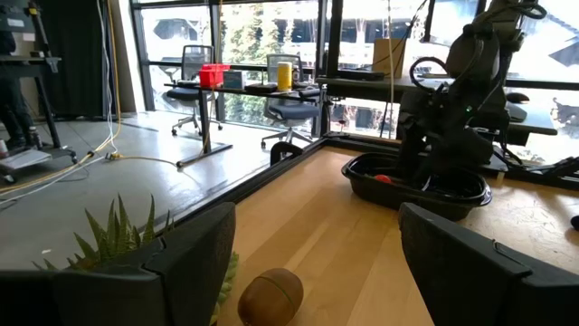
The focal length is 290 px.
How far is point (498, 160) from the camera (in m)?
0.64
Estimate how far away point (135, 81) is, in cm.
392.6
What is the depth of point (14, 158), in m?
2.34
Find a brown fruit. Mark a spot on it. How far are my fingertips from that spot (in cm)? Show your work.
Where the fingertips would meet: at (319, 217), depth ≈ 11.0 cm
Brown fruit: at (272, 297), depth ≈ 25.7 cm
Ahead = object depth − fingertip depth = 25.7 − 11.0 = 14.7 cm
Right of the fingertips ≈ -2.7 cm
Down from the fingertips ≈ 9.7 cm
Distance = √(ahead² + right² + down²) = √(14.7² + (-2.7)² + 9.7²) = 17.8 cm
